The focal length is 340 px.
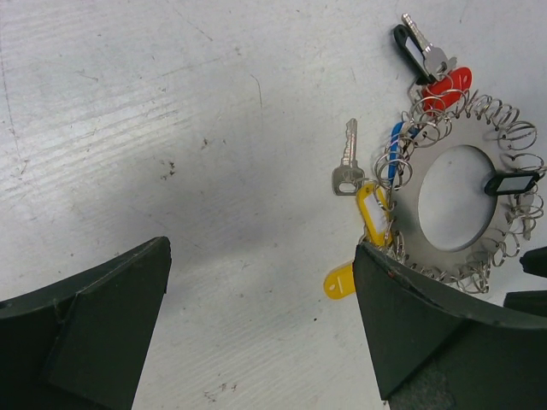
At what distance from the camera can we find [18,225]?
0.173 m

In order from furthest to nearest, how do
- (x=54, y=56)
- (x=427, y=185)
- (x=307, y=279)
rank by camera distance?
(x=427, y=185), (x=307, y=279), (x=54, y=56)

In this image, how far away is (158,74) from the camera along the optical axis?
18.6 centimetres

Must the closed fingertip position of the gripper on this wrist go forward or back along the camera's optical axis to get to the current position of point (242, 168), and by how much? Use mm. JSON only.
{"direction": "forward", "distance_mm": 60}

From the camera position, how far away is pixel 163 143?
19.2 cm

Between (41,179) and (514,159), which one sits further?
(514,159)

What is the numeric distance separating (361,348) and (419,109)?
18.7cm

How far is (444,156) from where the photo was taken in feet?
0.860

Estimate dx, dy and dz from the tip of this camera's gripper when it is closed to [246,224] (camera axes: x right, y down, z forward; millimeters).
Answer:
(-11, -7, 66)

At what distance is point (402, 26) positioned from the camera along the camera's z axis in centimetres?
22.9

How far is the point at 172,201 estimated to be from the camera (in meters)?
0.198

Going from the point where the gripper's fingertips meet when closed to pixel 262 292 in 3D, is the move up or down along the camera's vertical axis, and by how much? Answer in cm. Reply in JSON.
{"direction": "down", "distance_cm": 3.9}

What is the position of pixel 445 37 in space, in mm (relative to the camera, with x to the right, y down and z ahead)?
(129, -128, 247)

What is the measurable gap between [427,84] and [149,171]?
20.5 centimetres

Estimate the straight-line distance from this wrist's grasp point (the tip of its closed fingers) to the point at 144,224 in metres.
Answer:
0.083

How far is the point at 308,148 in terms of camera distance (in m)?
0.222

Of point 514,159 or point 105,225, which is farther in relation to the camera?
point 514,159

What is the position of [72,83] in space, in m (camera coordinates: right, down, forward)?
(-0.104, -0.065, 0.172)

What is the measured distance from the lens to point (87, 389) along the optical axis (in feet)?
0.282

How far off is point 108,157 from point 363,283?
0.483 feet

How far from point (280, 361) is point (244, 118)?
169 millimetres

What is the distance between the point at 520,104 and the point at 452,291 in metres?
0.275

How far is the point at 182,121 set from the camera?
193 mm

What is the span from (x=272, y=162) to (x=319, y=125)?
41 mm

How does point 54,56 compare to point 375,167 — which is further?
point 375,167

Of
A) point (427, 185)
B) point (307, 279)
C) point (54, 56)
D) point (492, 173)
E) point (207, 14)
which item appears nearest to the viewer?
point (54, 56)

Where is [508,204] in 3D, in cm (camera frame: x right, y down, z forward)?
(20.9, -0.4, 29.3)
